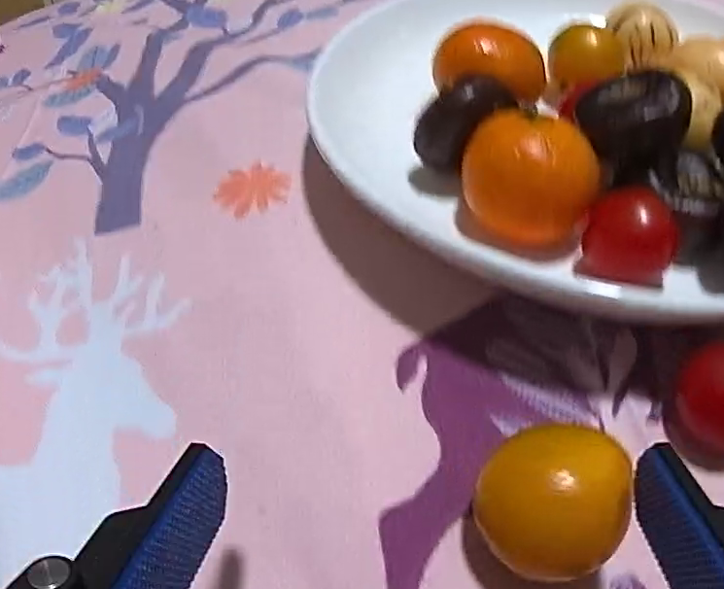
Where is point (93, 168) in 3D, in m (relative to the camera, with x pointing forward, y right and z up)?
(0.277, -0.137, 0.063)

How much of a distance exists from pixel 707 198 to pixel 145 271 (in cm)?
20.7

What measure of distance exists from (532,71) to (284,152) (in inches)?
4.42

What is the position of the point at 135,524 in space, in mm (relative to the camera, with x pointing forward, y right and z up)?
(88, -38, -37)

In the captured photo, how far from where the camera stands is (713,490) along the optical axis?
0.140 meters

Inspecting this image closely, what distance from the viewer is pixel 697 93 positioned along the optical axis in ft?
0.622

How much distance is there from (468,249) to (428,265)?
4.8 cm

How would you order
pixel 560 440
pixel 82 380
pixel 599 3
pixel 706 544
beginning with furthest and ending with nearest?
pixel 599 3
pixel 82 380
pixel 560 440
pixel 706 544

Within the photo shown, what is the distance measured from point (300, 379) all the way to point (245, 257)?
6.1cm

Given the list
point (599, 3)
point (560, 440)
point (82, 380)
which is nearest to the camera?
point (560, 440)

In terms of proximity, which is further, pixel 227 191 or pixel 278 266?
pixel 227 191

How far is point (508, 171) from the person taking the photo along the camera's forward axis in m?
0.175

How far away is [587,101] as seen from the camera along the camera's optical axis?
0.610ft

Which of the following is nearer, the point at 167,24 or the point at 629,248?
the point at 629,248

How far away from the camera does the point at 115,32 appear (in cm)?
39.4

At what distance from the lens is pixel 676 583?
8.3 centimetres

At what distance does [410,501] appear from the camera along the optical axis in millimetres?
152

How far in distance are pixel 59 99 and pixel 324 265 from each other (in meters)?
0.253

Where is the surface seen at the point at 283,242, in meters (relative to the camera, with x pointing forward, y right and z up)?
(0.222, -0.030, 0.019)

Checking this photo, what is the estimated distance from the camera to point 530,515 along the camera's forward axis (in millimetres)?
118

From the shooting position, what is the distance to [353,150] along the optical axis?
0.706 ft

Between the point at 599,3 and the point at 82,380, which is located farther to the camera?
the point at 599,3

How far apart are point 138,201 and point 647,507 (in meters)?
0.233
